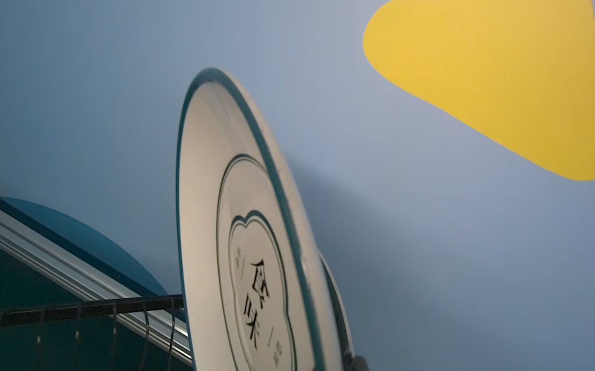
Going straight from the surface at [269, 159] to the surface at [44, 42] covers 49 cm.
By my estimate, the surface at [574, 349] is 31 cm from the camera.
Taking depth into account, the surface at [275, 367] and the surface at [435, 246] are 24 cm apart.
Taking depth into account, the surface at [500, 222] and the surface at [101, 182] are 52 cm apart.
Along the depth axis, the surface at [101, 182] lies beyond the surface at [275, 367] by 32 cm.
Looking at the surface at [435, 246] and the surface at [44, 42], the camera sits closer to the surface at [435, 246].
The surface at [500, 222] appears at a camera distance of 30 cm.
